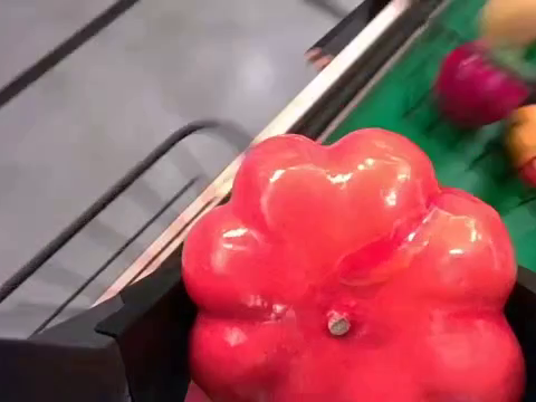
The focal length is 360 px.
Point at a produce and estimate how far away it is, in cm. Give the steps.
Position in the image: (350, 269)
Edge pixels: (183, 265), (515, 265)
Span in pixels = 515 - 183 = 332 px
Real span ≈ 7.0 cm
Depth = focal length · real span / span in pixels = 360 · 7.0 / 332 = 7.6 cm
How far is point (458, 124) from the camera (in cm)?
31.3
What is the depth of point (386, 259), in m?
0.07
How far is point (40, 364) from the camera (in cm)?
4.5
